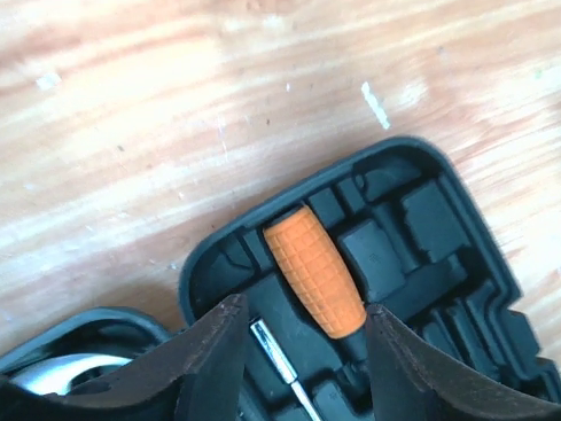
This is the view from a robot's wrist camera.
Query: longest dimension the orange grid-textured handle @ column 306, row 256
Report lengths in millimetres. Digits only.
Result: 60
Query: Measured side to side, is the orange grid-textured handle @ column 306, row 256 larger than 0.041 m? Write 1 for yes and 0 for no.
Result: 0
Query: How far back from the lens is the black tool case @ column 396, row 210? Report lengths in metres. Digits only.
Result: 0.220
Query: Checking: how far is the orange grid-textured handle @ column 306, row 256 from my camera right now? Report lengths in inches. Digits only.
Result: 7.9
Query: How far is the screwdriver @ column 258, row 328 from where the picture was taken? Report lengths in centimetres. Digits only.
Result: 20.7
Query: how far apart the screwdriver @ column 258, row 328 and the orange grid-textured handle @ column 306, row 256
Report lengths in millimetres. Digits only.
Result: 40
